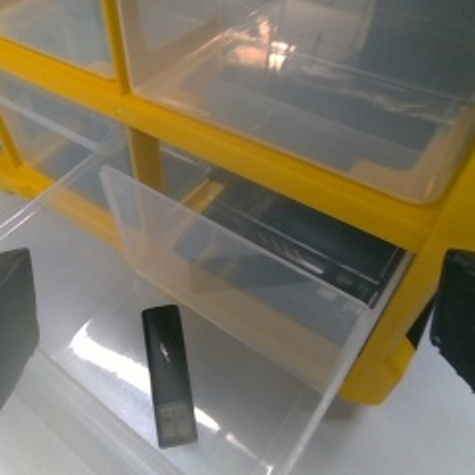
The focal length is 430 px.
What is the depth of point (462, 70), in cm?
9.6
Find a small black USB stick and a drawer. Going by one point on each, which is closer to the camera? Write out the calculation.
Small black USB stick: at (163, 319), depth ≈ 20.0 cm
Drawer: at (361, 84), depth ≈ 11.3 cm
Compare the depths: 11.3 < 20.0
Closer to the camera: drawer
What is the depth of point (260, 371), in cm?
21.5
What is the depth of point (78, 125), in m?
0.194
